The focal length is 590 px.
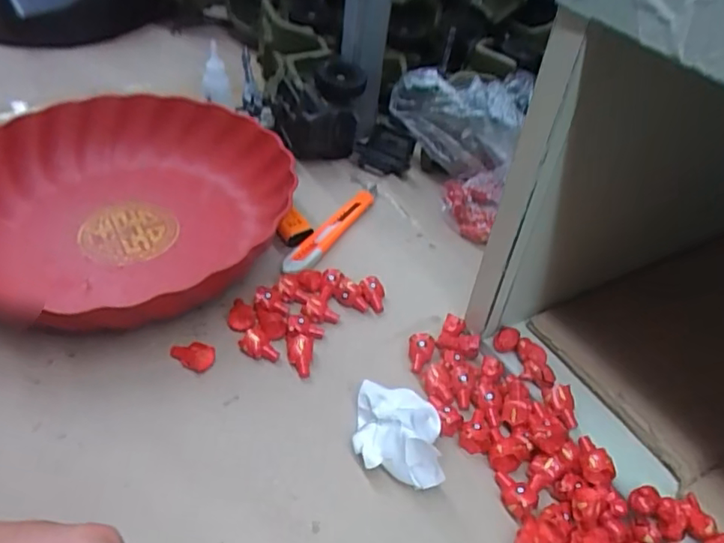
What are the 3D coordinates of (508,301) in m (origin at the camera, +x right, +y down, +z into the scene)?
(0.094, 0.019, 0.375)

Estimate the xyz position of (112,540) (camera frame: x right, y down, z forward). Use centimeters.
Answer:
(-9.9, 10.6, 23.2)

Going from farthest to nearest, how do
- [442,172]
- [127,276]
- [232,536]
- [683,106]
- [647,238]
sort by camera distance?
[442,172] > [647,238] > [127,276] > [683,106] > [232,536]

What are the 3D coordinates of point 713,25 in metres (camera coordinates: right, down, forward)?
(0.124, -0.087, 0.207)

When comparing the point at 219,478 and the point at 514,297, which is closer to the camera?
the point at 219,478

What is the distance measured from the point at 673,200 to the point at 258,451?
35.3 cm

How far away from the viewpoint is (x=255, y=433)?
33.9 cm

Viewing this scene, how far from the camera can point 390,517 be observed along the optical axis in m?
0.307

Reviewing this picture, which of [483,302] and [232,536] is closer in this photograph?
[232,536]

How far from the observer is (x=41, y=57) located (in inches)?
24.49

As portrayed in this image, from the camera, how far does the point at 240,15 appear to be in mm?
653

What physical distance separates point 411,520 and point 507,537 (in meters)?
0.050

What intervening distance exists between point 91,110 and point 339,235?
22.4 cm

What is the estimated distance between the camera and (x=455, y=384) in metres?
0.362

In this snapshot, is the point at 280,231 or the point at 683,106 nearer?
the point at 683,106

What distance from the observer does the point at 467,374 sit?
0.363 meters

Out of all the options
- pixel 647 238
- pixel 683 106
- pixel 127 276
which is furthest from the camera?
pixel 647 238

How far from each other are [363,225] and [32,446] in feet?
0.922

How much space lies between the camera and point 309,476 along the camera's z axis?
320 mm

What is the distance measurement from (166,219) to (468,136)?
25.3cm

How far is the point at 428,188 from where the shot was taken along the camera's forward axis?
52.8 centimetres

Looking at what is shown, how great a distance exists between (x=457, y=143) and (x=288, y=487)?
0.313 metres

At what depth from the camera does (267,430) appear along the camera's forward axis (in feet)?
1.117
